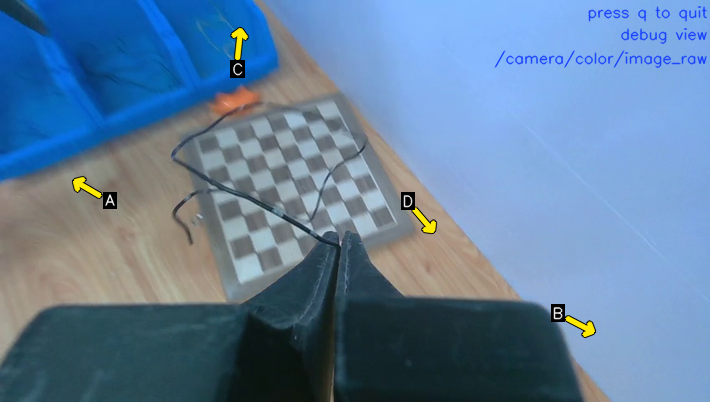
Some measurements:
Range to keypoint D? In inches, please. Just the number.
23
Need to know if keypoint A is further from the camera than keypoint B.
yep
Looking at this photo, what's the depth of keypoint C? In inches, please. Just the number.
27
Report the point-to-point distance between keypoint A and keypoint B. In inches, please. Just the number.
30
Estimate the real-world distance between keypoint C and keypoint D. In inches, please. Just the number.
20
